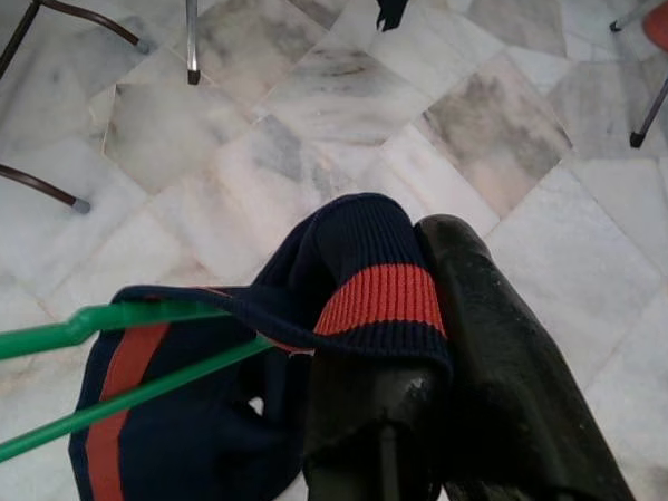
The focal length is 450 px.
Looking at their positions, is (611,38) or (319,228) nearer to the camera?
(319,228)

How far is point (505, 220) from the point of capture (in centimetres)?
91.5

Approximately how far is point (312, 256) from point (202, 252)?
0.805 meters

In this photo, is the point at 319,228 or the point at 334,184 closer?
the point at 319,228

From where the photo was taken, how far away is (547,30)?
3.806 ft

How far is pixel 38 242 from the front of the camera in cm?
84.9

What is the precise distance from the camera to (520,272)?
2.856 ft

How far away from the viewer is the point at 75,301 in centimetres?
80.9

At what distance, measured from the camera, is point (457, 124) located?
1011 mm

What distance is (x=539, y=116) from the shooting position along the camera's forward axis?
3.393 feet

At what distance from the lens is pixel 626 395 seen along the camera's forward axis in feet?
2.609

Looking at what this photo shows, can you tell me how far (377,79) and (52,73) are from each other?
736 millimetres

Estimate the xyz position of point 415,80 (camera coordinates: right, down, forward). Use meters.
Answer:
(0.195, -0.404, 1.060)

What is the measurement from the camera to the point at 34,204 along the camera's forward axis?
0.878 m

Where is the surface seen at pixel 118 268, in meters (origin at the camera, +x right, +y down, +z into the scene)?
(-0.401, 0.033, 0.836)

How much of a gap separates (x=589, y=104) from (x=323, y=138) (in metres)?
0.649

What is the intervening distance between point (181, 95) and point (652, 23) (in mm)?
1201

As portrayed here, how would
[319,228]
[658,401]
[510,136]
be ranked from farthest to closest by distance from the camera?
[510,136] → [658,401] → [319,228]

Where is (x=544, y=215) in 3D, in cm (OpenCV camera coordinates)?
(44.2, -7.3, 92.5)

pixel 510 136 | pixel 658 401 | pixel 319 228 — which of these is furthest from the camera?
pixel 510 136

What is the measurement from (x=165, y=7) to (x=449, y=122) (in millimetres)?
762

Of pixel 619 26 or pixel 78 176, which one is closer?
pixel 78 176

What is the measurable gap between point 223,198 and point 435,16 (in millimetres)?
750
